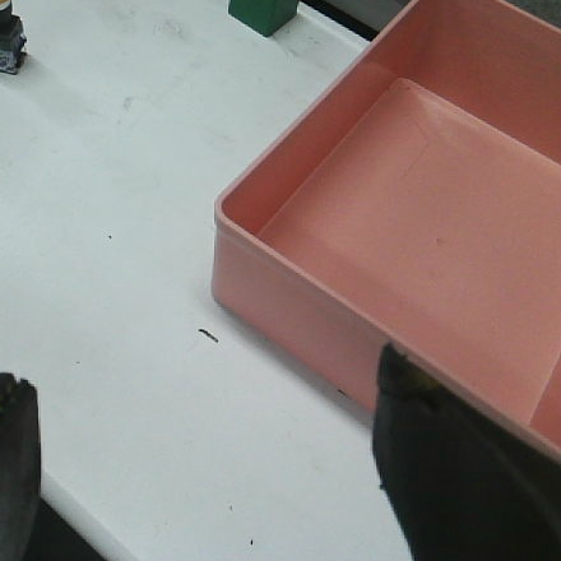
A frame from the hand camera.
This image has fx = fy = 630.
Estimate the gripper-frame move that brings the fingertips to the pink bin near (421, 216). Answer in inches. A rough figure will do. 7 right; 3 down; 15 forward
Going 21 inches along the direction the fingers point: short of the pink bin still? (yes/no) No
